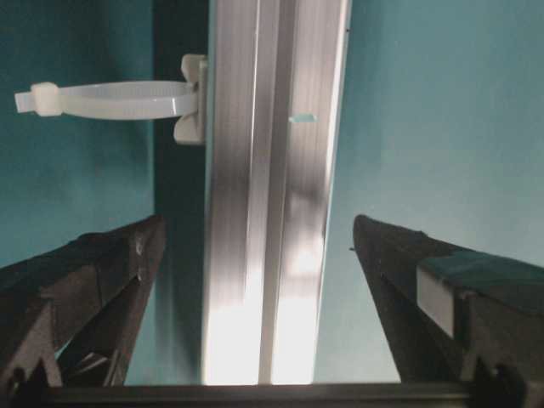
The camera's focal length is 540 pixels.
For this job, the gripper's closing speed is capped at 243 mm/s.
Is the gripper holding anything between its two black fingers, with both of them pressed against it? No, there are visible gaps between the fingers and the metal piece.
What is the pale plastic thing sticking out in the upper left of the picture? a white cable tie
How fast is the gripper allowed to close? The gripper may close at up to 243 mm/s.
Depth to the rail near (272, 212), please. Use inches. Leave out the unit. 4.9
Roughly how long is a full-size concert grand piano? A full-size concert grand piano is about 2.7 metres long.
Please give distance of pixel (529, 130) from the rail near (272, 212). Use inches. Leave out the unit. 3.5
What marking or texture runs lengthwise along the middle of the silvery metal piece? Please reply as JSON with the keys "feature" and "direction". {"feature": "a darker groove", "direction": "lengthwise"}
